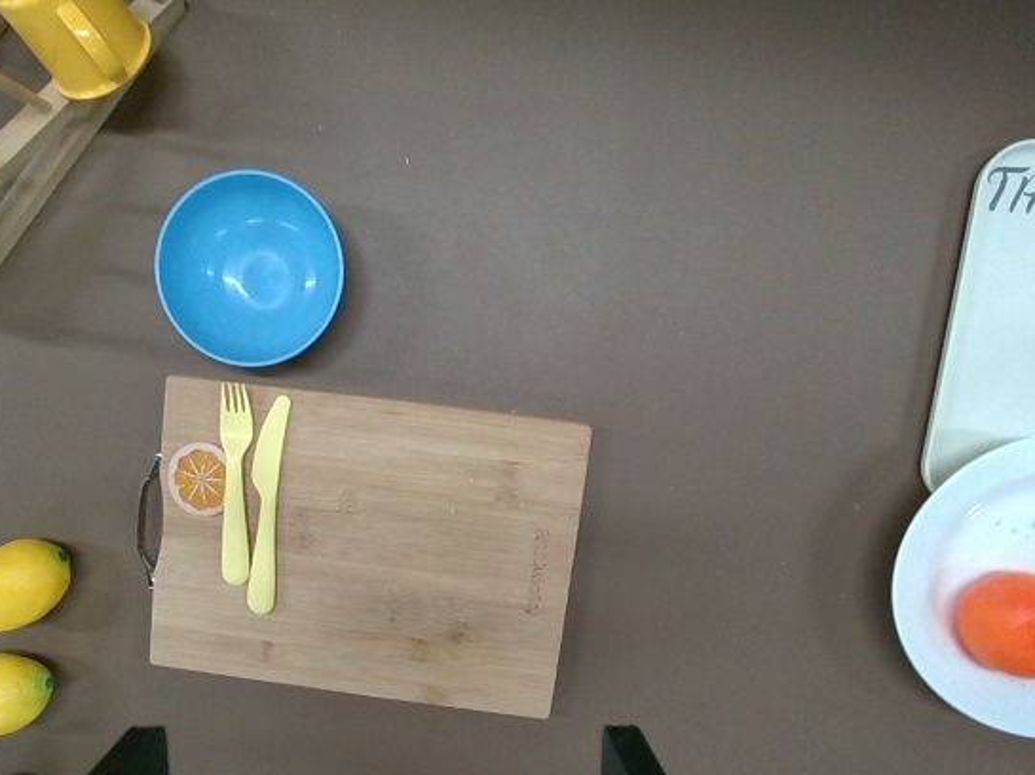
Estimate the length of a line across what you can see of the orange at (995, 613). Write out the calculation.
Physical size ~ 7.0 cm
Edge pixels: (995, 574), (995, 669)
Size in pixels = 669 - 574 = 95 px
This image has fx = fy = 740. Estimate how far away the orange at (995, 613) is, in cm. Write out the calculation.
Depth = focal length * physical size / size in pixels = 740 * 7.0 / 95 = 54.5 cm
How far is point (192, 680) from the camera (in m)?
0.613
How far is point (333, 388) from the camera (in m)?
0.577
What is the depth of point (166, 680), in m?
0.615
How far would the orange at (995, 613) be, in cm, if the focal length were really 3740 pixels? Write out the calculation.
Depth = focal length * physical size / size in pixels = 3740 * 7.0 / 95 = 275.6 cm
